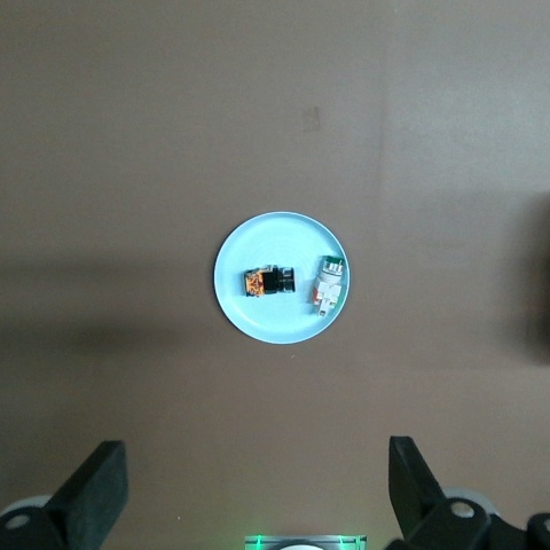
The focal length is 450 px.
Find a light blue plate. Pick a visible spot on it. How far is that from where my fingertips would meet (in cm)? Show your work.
Where the fingertips would meet: pixel (261, 447), depth ≈ 16.4 cm
Light blue plate: pixel (287, 240), depth ≈ 61.3 cm
Forward = object depth − fingertip depth = 61.3 − 16.4 = 44.9 cm
Right of the fingertips ≈ 0.7 cm
Down from the fingertips ≈ -11.7 cm
Straight-line distance = √(forward² + right² + down²) = √(44.9² + 0.7² + (-11.7)²) = 46.4 cm
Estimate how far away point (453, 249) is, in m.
0.62
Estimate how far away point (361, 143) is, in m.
0.59
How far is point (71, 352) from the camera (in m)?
0.65
